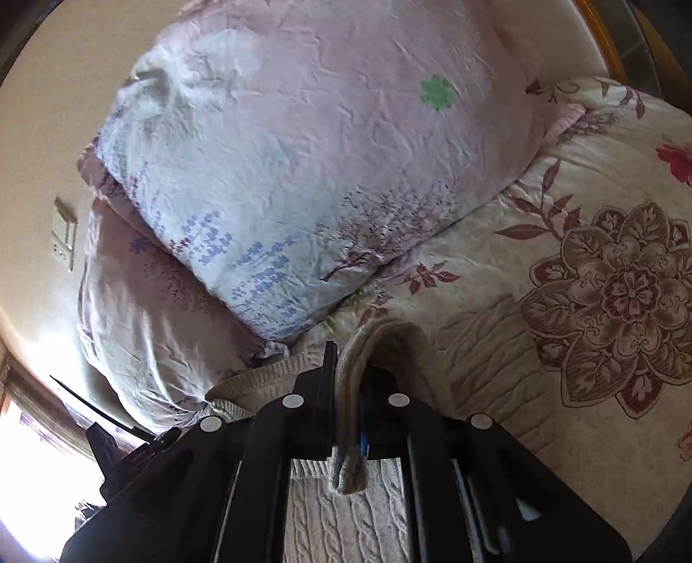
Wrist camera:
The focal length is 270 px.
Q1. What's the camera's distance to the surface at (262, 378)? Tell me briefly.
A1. About 29.8cm.

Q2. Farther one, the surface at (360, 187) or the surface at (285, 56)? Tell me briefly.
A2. The surface at (360, 187), I'd say.

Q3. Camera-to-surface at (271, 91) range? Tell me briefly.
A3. Maybe 13.1cm.

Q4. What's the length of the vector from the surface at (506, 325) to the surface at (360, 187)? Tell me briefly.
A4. They're about 12.4cm apart.

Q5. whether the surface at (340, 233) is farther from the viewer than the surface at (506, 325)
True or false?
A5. True.

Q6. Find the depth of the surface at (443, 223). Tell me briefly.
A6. 21.2cm or so.

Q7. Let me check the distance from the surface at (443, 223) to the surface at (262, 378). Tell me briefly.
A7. Estimated: 26.3cm.

